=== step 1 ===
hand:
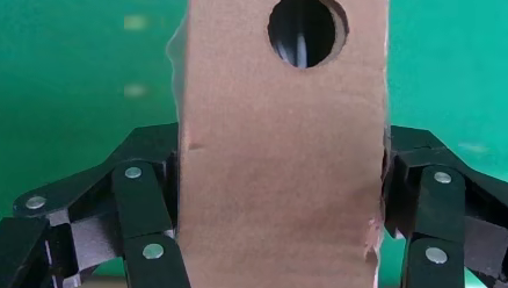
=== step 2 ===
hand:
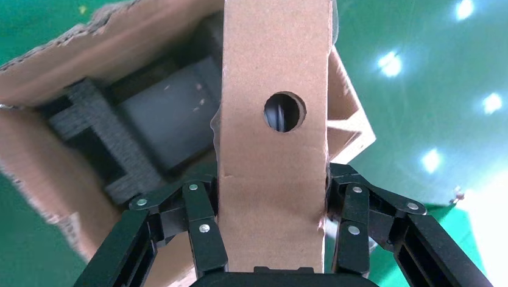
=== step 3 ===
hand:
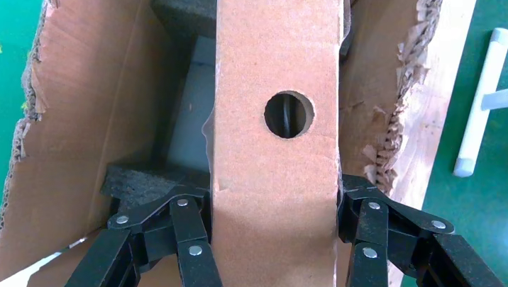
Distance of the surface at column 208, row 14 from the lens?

approximately 0.410 meters

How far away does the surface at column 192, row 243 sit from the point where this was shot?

approximately 0.093 meters

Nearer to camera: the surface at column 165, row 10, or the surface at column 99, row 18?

the surface at column 99, row 18

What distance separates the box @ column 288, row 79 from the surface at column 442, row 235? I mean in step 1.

approximately 0.050 meters

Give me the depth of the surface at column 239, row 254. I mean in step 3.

approximately 0.123 meters

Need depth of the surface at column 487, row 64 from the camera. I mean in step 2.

approximately 0.795 meters

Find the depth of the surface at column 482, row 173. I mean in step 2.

approximately 0.861 meters

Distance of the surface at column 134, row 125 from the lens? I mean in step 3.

approximately 0.449 meters

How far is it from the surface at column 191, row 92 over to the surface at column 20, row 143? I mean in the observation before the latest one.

approximately 0.313 meters

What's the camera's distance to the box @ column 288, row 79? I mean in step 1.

approximately 0.124 meters

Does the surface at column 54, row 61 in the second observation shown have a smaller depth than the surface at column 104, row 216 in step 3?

yes

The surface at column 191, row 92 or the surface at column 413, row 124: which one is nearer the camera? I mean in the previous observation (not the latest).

the surface at column 191, row 92

